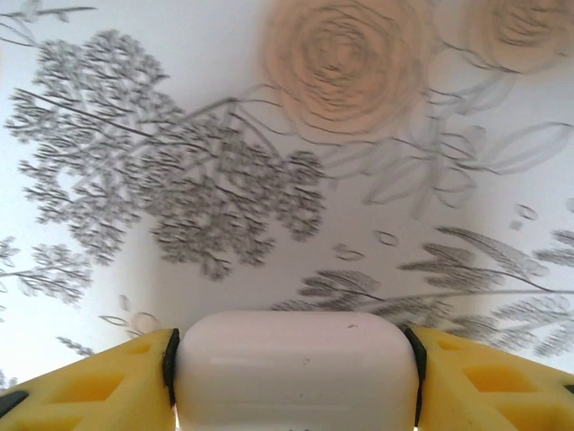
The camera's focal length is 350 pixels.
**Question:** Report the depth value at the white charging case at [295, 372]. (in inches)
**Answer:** about 3.0 in

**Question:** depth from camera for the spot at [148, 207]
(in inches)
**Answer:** about 3.7 in

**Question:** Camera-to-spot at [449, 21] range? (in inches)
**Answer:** about 3.1 in

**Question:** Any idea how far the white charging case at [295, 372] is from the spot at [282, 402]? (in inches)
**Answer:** about 0.3 in

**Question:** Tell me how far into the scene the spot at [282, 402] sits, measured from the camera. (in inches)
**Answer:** about 3.1 in

